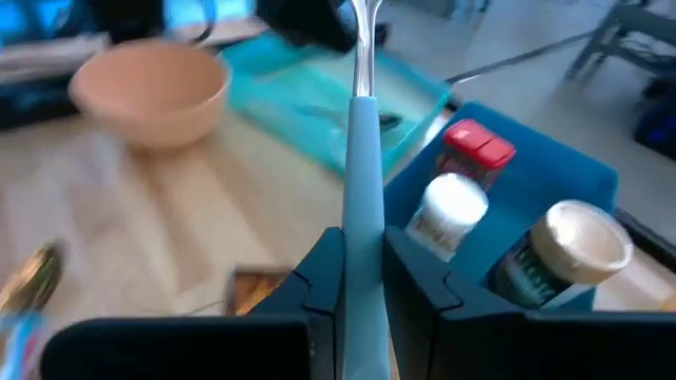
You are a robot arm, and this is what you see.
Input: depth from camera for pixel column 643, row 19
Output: 214cm
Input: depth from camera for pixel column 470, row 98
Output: 220cm
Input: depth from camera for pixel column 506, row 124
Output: 42cm
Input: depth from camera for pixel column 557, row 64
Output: 273cm
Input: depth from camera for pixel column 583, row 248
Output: 24cm
